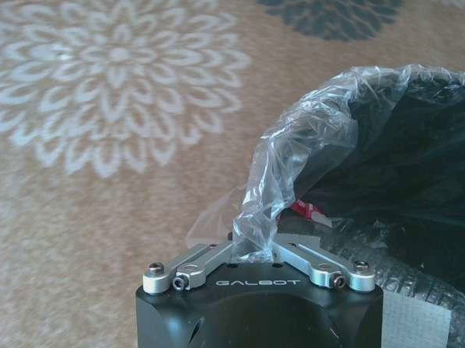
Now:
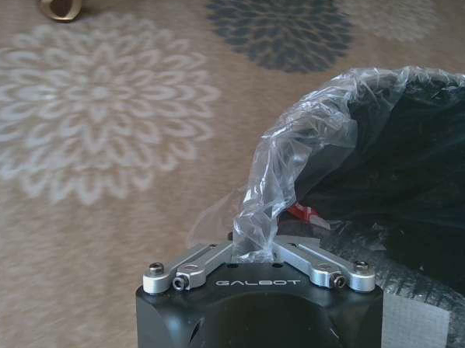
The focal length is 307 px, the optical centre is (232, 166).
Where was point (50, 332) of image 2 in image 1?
[65, 309]
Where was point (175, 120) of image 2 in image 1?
[200, 88]
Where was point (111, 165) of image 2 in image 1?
[130, 136]
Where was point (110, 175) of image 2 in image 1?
[129, 147]
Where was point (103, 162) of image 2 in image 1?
[122, 132]
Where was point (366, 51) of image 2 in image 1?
[417, 18]
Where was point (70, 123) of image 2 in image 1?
[87, 87]
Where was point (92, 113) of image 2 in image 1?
[111, 78]
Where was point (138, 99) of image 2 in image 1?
[160, 63]
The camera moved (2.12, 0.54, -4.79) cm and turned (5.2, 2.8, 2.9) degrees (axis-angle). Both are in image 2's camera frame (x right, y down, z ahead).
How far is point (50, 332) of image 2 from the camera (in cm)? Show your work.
Same point in image 1: (65, 309)
Lens distortion: small
Corrected for the turn = (65, 309) rotated by (-5.2, -2.8, -2.9) degrees = (45, 359)
Disparity in y = 359 − 332 = 27 px
Pixels from centre = 359 − 166 = 193 px
Depth = (focal length × move down − pixels from centre × move ahead) ÷ disparity = (307 × 0.54 − 193 × (-4.79)) ÷ 27 = (165.78 − (-924.47)) ÷ 27 = 1090.25 ÷ 27 = 40.4 cm
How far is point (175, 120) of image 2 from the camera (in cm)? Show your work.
Same point in image 1: (200, 88)
Lens distortion: small
Corrected for the turn = (200, 88) rotated by (-5.2, -2.8, -2.9) degrees = (182, 119)
Disparity in x = 182 − 175 = 7 px, too small to triangulate
Estimated depth ≈ 57.8 cm
